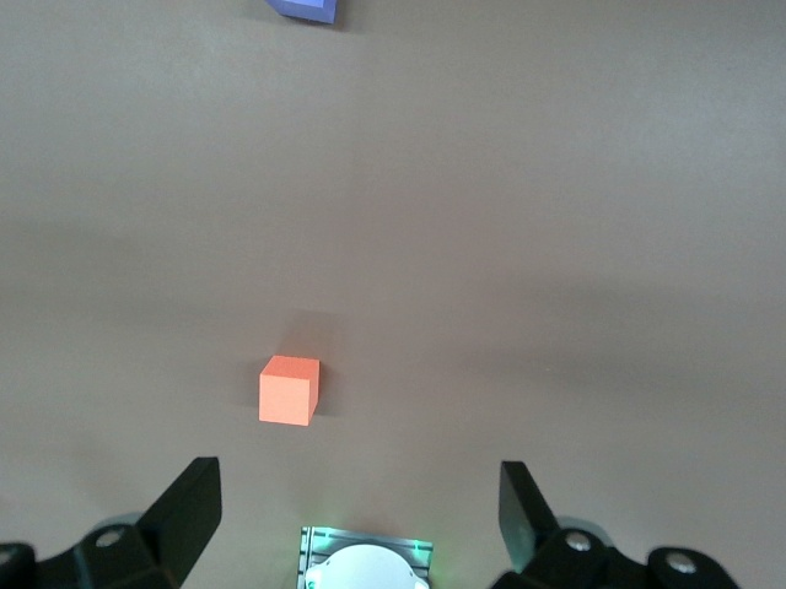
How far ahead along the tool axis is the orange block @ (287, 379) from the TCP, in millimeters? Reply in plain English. The axial distance from the jaws to the orange block @ (287, 379) is 393 mm.
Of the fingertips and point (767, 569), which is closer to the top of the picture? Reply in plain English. The fingertips are nearer the top of the picture than point (767, 569).
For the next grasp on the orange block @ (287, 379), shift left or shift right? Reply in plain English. Relative to the gripper, the orange block @ (287, 379) is on the left.
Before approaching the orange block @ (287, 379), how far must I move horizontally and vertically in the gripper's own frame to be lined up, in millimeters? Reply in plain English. To line the gripper up with the orange block @ (287, 379) in its own frame, it should move 114 mm to the left and 85 mm down.
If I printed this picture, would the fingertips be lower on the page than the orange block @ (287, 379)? Yes.
